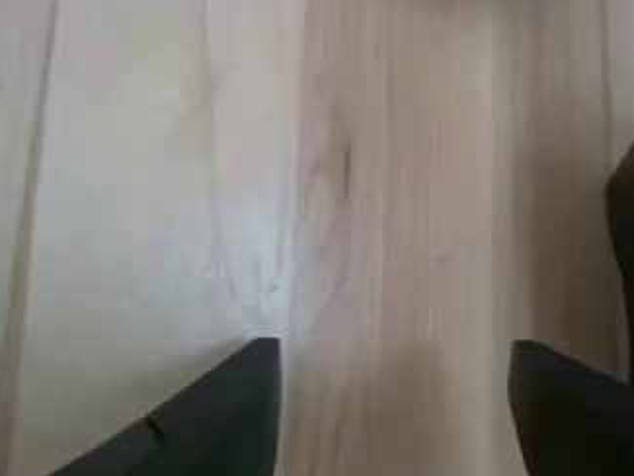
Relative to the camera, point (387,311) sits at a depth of 4.8in.
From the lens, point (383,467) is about 4.6in away.
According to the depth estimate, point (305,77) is 5.0in from the camera.
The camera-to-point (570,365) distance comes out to 3.6in.
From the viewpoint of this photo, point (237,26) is 4.8in away.
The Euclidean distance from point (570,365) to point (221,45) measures 3.3in.
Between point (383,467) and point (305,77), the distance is 3.0in.
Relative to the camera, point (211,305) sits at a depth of 4.5in.
